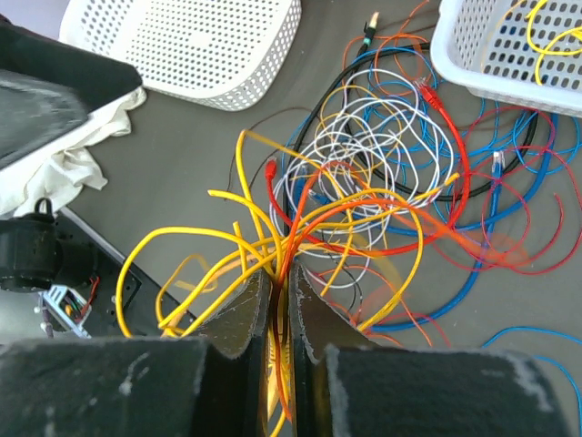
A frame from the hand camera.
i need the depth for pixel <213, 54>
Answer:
0.534 meters
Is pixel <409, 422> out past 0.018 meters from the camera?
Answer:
yes
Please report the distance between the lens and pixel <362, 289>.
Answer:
0.401 meters
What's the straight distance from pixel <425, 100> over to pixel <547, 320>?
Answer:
0.268 meters
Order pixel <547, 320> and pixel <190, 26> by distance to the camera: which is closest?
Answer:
pixel <547, 320>
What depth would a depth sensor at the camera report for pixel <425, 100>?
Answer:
0.422 meters
